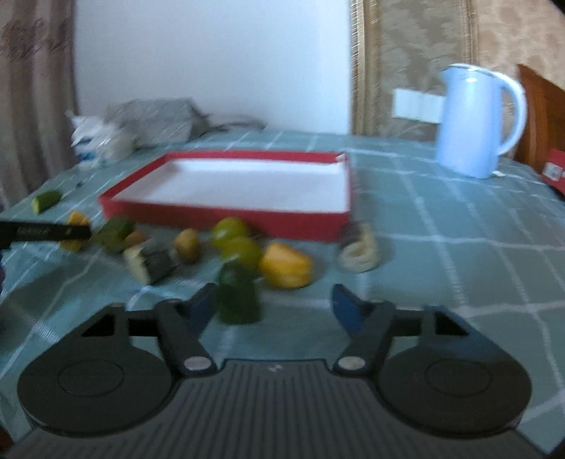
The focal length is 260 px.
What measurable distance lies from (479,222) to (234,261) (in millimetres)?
318

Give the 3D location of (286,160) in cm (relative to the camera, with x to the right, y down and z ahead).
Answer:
(2.0, -10.0, 40.6)

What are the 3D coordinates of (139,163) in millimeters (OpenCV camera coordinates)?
(-299, -133, 520)

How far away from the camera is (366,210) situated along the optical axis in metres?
0.306

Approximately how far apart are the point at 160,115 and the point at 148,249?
53.9 cm

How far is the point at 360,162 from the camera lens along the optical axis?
0.461m

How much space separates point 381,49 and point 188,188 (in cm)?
65.7

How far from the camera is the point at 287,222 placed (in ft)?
0.803

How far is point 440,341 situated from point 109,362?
8.7 cm

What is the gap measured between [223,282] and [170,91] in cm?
94.2

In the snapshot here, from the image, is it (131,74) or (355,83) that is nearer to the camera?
(355,83)

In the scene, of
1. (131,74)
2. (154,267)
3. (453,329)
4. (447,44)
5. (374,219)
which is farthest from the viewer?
(131,74)

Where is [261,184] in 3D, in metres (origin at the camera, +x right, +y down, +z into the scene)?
(-0.018, -0.056, 0.373)

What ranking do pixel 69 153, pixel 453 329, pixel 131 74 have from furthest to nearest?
pixel 69 153
pixel 131 74
pixel 453 329

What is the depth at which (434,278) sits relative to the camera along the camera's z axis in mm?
200

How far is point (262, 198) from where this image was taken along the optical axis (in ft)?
1.103

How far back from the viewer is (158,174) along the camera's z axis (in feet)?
1.364

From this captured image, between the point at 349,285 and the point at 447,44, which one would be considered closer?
the point at 349,285

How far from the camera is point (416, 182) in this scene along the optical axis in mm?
385

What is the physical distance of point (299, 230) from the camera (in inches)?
9.73

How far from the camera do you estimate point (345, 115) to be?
0.790 m

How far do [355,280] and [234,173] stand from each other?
0.896 feet
